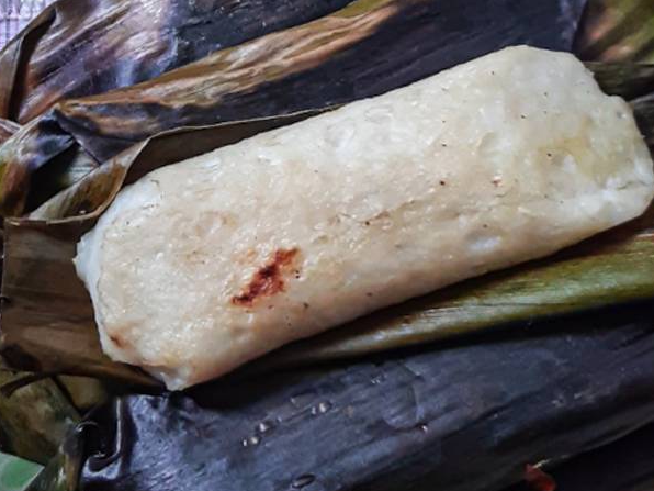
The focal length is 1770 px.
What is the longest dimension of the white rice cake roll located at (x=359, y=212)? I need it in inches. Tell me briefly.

About 3.9 inches, I think.

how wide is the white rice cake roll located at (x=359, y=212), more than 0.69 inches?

Yep

